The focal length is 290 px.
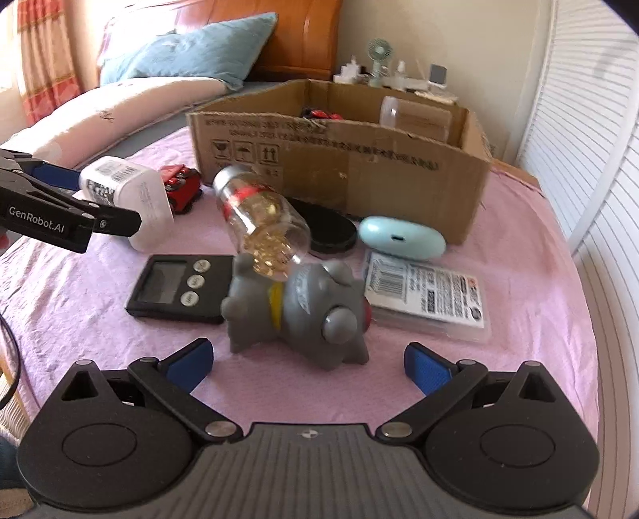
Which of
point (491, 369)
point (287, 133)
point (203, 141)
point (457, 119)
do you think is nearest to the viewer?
point (491, 369)

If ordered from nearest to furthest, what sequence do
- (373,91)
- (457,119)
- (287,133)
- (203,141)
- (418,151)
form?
1. (418,151)
2. (287,133)
3. (203,141)
4. (457,119)
5. (373,91)

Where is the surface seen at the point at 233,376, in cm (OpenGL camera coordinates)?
(-3.9, -5.1, -14.1)

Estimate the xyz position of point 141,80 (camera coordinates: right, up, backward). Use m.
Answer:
(-0.625, 0.722, -0.793)

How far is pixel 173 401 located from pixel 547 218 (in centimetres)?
38.2

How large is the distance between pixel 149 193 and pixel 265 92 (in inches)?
8.38

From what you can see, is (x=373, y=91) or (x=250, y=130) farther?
(x=373, y=91)

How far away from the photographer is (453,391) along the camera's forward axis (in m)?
0.070

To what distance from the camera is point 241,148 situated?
22.4 centimetres

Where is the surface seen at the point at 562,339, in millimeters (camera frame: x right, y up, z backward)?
(177, -46, -149)

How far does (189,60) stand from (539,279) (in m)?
1.221

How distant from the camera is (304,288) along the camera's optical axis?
13.0cm

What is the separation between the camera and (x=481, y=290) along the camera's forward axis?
0.569 ft

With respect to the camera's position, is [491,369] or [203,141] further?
[203,141]

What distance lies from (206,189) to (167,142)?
0.185m

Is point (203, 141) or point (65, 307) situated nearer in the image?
point (65, 307)

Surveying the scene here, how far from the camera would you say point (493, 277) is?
193 millimetres

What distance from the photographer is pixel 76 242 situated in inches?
4.29

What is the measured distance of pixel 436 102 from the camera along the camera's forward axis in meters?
0.326

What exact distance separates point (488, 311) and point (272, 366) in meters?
0.142

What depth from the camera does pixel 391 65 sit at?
95.9 cm

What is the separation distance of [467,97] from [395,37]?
0.387m

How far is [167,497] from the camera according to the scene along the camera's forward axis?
3.4 centimetres
